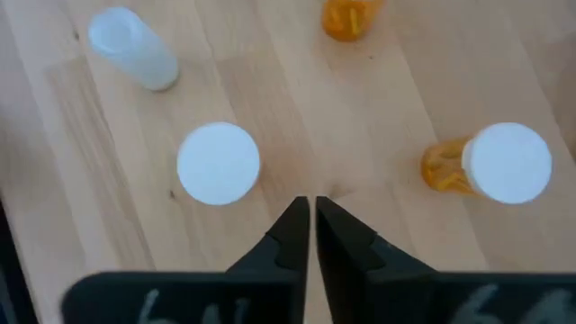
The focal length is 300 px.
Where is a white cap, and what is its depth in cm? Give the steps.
Position in the image: (218, 162)
Edge pixels: (176, 163), (259, 163)
Size in the image = 259 - 176 = 83 px
Actual size: about 4.3 cm
Depth = focal length * actual size / size in the image = 300 * 4.3 / 83 = 15.5 cm
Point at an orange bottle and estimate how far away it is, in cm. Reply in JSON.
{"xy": [490, 164], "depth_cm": 15.7}
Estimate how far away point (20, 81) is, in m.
0.224
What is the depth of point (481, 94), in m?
0.229
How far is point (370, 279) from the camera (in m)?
0.060
